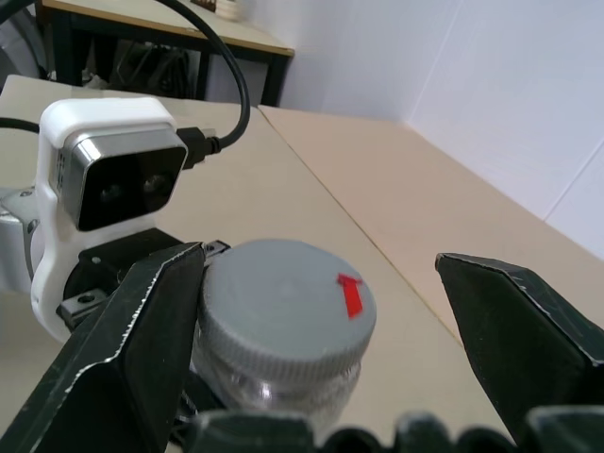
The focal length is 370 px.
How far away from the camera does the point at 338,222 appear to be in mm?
453

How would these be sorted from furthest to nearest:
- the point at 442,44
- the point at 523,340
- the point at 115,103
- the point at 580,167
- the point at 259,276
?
the point at 442,44, the point at 580,167, the point at 115,103, the point at 259,276, the point at 523,340

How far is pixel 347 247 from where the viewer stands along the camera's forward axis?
0.413m

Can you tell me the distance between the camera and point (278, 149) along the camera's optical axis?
1.921ft

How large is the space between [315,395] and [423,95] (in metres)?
0.836

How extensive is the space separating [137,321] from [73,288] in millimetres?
107

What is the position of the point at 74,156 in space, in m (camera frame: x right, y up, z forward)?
(-0.071, 0.022, 0.117)

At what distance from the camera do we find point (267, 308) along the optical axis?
0.090 m

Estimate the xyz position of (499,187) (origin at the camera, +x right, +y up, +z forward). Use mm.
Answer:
(367, 72, 672)

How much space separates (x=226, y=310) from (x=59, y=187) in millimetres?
85

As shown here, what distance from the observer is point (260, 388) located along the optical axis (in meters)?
0.085

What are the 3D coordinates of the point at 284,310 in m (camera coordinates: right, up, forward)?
(-0.003, -0.020, 0.090)

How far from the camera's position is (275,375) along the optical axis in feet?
0.267

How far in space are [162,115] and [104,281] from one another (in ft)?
0.221

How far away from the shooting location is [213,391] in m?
0.101

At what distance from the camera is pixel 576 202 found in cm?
56.6

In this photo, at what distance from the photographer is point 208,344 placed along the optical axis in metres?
0.089

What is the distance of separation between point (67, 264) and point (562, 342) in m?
0.160

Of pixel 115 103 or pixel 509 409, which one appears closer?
pixel 509 409

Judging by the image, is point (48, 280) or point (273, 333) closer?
point (273, 333)

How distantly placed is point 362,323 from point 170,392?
0.046 meters

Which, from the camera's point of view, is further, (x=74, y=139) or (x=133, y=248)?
(x=133, y=248)

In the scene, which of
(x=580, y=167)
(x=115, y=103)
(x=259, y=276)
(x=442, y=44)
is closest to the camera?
(x=259, y=276)
